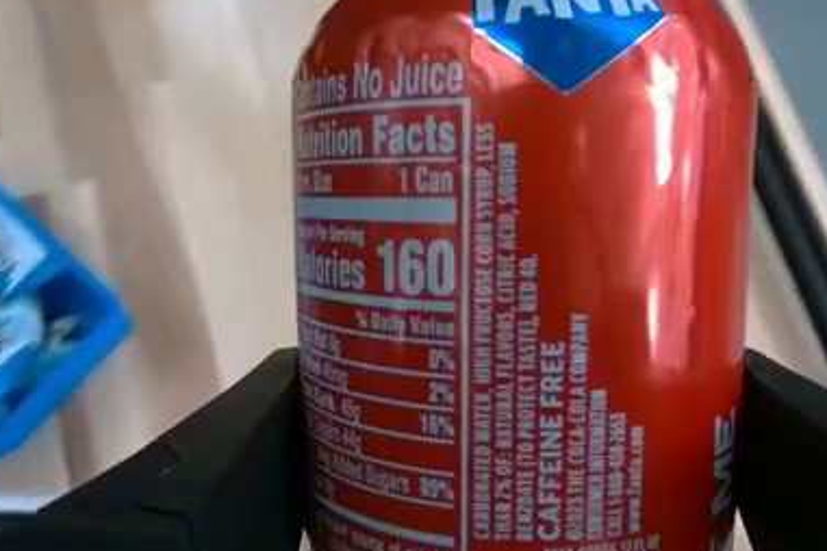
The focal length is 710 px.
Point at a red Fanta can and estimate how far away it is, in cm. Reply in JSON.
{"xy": [524, 81], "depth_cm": 7.4}
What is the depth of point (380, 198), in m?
0.078
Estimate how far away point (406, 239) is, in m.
0.077
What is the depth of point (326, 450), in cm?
8.5
